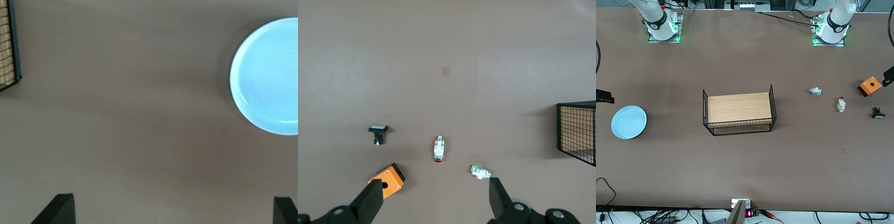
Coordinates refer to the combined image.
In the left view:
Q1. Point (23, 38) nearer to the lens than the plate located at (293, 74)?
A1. nope

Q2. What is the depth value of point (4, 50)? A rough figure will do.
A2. 57 cm

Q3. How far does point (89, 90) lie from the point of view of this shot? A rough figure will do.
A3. 59 cm

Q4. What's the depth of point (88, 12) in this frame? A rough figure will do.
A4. 53 cm

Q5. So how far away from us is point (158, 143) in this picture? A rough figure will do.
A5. 60 cm

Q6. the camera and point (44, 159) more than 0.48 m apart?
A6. yep

